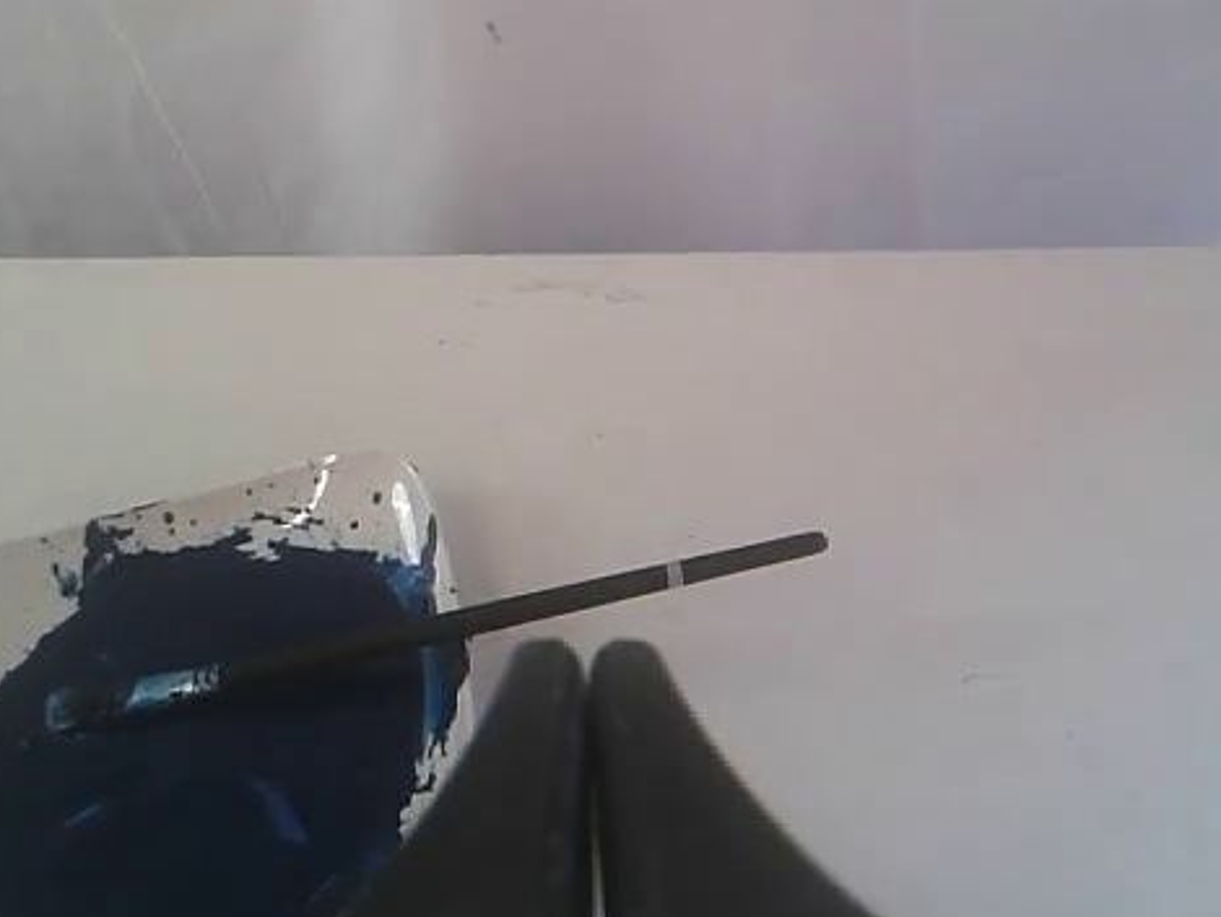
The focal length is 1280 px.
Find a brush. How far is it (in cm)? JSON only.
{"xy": [87, 707], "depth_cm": 52.9}
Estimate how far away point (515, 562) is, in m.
0.551
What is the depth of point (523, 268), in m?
0.704
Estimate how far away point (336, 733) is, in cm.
49.8
